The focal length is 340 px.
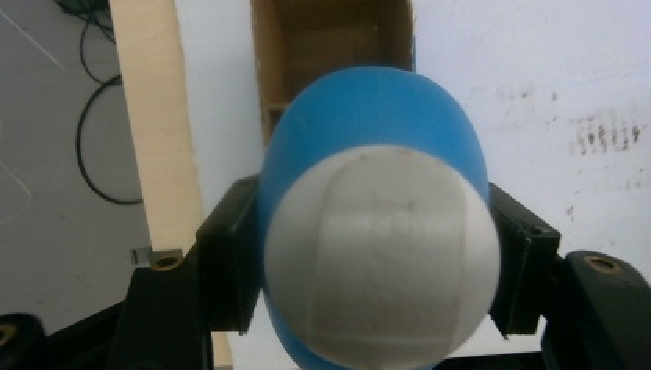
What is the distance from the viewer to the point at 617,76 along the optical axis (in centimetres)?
35.2

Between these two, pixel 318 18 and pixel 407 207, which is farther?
pixel 318 18

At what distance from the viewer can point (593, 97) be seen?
0.356 m

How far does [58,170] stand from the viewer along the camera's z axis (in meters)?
1.121

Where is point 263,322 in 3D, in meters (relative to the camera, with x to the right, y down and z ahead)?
(-0.074, 0.164, 0.406)

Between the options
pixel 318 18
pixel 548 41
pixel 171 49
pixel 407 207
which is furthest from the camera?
pixel 171 49

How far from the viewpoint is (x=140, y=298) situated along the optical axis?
62mm

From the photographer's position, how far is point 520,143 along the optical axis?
14.41 inches

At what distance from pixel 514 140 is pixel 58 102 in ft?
4.291

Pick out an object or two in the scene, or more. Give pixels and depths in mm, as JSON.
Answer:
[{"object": "white cap", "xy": [382, 253], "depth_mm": 62}]

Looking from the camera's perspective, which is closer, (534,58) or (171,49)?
(534,58)

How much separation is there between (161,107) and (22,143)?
3.544 feet

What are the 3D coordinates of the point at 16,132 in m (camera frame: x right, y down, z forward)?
(-1.018, -0.173, 1.117)

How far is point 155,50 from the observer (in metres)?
0.396

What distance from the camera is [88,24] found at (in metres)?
1.058

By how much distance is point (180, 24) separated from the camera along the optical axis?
0.382m

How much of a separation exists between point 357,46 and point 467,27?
0.384 feet
